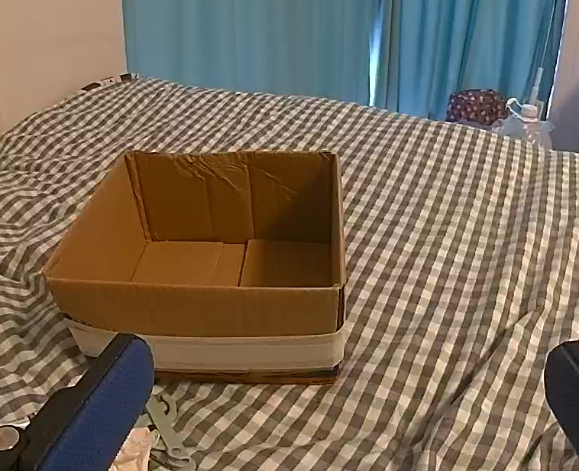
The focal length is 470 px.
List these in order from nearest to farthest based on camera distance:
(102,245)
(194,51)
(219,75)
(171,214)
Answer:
1. (102,245)
2. (171,214)
3. (194,51)
4. (219,75)

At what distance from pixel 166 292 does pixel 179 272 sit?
0.173 m

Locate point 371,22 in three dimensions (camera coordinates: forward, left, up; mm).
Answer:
(2192, -397, 1076)

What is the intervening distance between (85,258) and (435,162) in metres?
0.445

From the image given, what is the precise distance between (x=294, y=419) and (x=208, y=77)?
1.177m

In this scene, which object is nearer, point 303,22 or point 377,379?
point 377,379

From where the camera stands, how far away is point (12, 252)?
0.459 meters

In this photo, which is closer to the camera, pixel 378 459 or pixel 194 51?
pixel 378 459

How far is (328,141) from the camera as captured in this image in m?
0.672

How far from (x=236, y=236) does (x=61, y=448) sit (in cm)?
43.6

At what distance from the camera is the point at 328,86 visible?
6.473ft

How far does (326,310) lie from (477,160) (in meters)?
0.391

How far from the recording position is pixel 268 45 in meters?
1.509

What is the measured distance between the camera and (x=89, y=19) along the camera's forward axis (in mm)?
837

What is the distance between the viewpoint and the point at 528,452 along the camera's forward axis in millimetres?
280

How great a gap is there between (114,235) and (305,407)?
23.5 cm

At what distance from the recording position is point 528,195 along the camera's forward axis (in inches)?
20.66

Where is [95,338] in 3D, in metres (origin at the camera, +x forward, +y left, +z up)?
(0.342, 0.152, -0.081)

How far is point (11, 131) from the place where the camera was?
71.1 cm

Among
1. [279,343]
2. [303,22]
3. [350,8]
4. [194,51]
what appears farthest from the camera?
[350,8]

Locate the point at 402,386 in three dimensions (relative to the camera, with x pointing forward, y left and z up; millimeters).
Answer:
(351, -86, -120)

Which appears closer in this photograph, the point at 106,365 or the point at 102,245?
the point at 106,365

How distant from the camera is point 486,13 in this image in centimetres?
199.2
